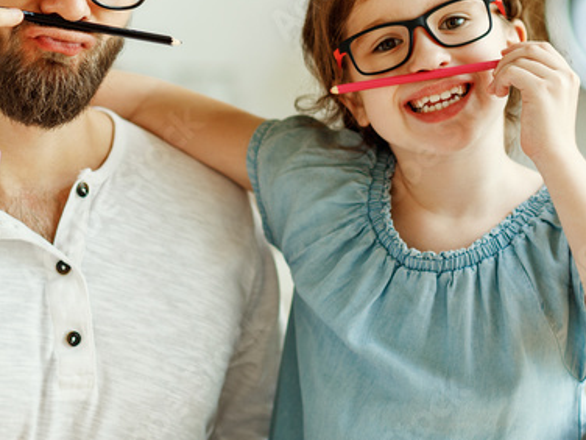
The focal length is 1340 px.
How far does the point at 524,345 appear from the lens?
4.41 feet

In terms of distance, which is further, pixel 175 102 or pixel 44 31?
pixel 175 102

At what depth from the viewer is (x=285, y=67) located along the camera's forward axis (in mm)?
3217

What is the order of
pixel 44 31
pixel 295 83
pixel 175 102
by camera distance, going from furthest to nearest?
pixel 295 83 > pixel 175 102 > pixel 44 31

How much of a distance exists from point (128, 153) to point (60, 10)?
24 centimetres

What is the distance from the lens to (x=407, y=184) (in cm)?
151

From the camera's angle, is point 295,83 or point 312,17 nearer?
point 312,17

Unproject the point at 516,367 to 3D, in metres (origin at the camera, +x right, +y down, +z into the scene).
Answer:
(0.22, 0.15, 1.35)

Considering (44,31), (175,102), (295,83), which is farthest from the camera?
(295,83)

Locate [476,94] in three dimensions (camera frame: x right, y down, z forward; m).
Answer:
(0.19, -0.13, 1.40)

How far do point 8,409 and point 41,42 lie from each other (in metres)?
0.39

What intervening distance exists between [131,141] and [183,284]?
19 centimetres

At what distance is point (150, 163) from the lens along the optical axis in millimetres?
1592

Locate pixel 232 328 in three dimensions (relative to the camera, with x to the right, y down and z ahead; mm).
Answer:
(-71, 127, 1580)

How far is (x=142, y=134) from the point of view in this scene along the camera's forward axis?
1623mm

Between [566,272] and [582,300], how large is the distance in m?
0.03

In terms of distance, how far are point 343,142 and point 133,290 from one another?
299 millimetres

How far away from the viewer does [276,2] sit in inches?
126

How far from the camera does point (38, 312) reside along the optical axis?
1.43 meters

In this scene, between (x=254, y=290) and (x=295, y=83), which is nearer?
(x=254, y=290)

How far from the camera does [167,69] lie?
10.4ft

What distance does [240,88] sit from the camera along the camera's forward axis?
3.22 metres

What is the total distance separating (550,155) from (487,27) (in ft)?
0.66
